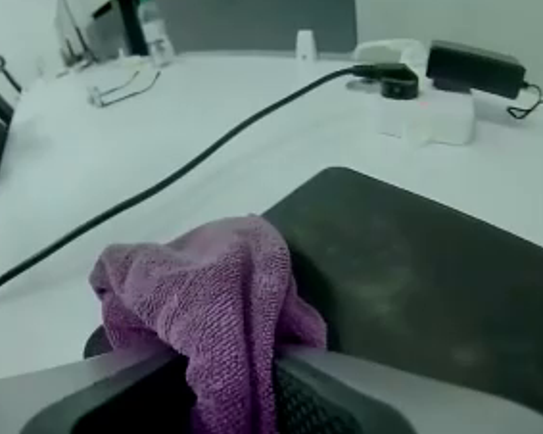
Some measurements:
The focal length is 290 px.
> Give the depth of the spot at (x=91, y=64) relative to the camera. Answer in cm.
141.5 cm.
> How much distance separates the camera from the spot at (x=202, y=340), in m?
0.090 m.
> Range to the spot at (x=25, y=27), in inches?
80.3 in.
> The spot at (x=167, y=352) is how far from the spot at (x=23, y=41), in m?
3.773 m.
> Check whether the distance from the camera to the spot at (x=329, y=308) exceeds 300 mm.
No.
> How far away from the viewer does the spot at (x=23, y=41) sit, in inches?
82.0 in.
